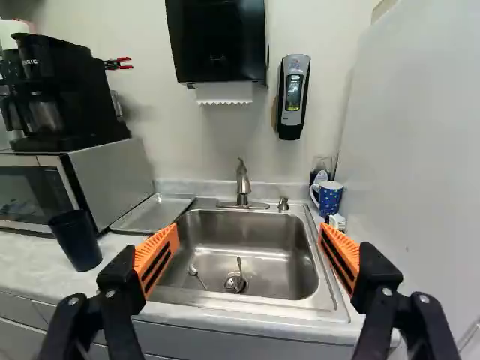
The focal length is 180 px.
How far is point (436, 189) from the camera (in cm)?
30.1
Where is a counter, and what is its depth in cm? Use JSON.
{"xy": [115, 246], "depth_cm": 61.9}
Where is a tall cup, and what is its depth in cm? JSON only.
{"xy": [75, 241], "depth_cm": 48.1}
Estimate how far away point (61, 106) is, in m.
0.541
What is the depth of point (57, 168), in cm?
51.9
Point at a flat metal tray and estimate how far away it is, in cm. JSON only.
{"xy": [154, 214], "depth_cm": 81.2}
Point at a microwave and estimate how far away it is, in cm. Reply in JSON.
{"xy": [112, 184], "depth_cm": 69.1}
